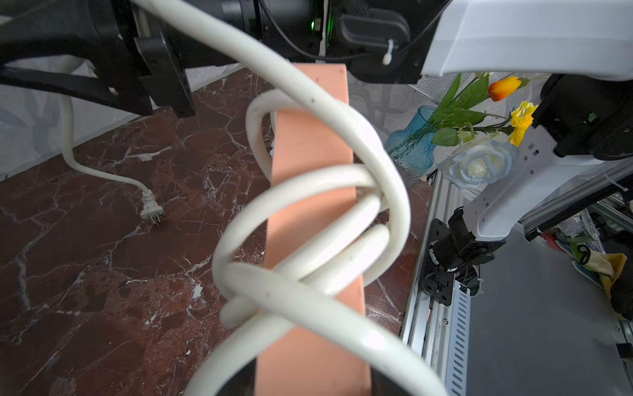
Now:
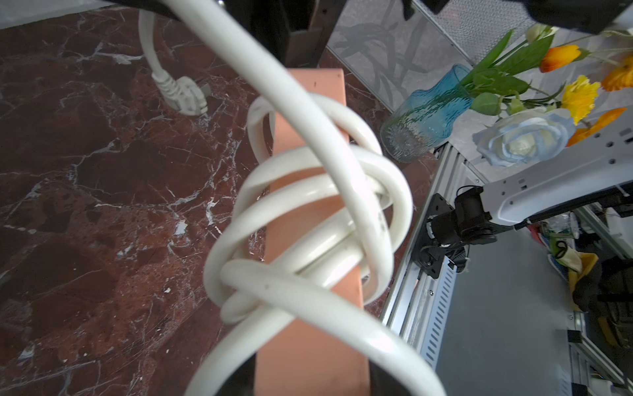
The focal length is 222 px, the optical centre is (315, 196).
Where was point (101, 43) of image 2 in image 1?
[129, 148]
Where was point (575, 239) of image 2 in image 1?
[597, 240]
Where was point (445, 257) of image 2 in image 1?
[455, 282]
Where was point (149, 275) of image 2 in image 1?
[172, 340]
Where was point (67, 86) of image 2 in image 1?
[104, 187]
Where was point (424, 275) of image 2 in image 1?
[436, 304]
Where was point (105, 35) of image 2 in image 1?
[132, 141]
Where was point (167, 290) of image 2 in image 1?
[188, 352]
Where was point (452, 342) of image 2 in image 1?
[479, 373]
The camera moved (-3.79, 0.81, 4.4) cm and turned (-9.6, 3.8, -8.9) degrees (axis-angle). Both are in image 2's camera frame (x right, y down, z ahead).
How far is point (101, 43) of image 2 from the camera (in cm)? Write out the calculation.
Match in image 1: (129, 148)
Lens distortion: small, but non-square pixels can throw off triangulation
Estimated depth ≈ 36.7 cm
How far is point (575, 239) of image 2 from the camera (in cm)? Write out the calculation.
Match in image 1: (597, 240)
Lens distortion: small
Without the rotation = (597, 240) rotated by (9.6, -3.8, 8.9) degrees = (547, 238)
Disparity in x = 547 − 575 = -28 px
Pixels from centre = 547 − 315 = 232 px
Depth = (focal length × move right − pixels from centre × move ahead) / disparity = (222 × (-3.79) − 232 × 4.4) / (-28) = (-841.38 − 1020.8) / (-28) = -1862.18 / (-28) = 66.5 cm
